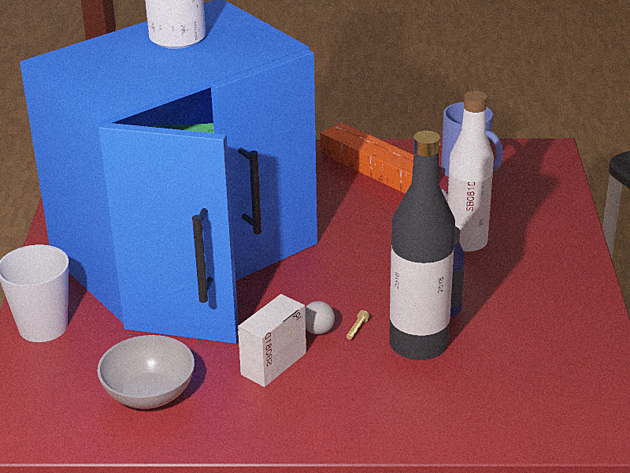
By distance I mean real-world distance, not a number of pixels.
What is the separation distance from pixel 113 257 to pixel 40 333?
13.8cm

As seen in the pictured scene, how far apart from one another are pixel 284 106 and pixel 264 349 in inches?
12.98

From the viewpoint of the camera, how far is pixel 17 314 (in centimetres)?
161.3

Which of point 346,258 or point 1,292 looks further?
point 1,292

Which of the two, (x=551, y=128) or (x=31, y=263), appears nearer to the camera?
(x=31, y=263)

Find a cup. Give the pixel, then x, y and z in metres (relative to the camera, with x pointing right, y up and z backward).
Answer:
[39, 300], at (-0.345, -0.081, -1.591)

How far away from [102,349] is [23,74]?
0.369 m

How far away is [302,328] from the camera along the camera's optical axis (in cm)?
158.2

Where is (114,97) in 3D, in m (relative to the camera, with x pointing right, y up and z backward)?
(-0.244, 0.170, -1.547)

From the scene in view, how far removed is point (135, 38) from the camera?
5.524 ft

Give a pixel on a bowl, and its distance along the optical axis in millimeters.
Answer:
(146, 370), 1579 millimeters

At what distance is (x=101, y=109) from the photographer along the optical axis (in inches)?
59.87

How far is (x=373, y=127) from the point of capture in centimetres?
364.6

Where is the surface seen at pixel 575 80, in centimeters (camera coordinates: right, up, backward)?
(79.4, 47.7, -386.8)

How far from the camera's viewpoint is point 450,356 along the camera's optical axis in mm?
1602

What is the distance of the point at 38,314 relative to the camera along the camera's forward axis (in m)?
1.606

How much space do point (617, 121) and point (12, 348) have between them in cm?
243.0

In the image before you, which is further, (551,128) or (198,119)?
(551,128)

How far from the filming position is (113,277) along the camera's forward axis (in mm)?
1638
